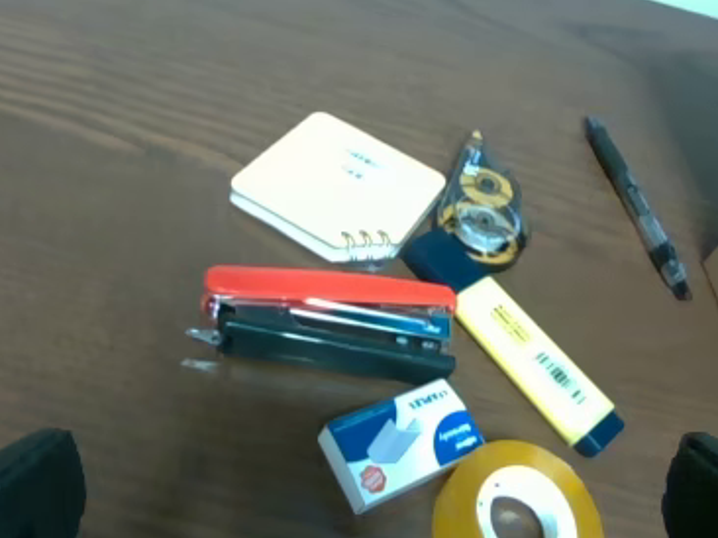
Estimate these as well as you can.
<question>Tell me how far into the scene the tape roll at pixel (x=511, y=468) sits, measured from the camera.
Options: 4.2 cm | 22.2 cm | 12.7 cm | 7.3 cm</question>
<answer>22.2 cm</answer>
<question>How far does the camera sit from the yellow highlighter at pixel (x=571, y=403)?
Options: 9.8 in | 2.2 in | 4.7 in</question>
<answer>9.8 in</answer>
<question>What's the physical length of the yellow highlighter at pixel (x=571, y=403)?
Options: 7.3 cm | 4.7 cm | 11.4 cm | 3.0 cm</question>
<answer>11.4 cm</answer>
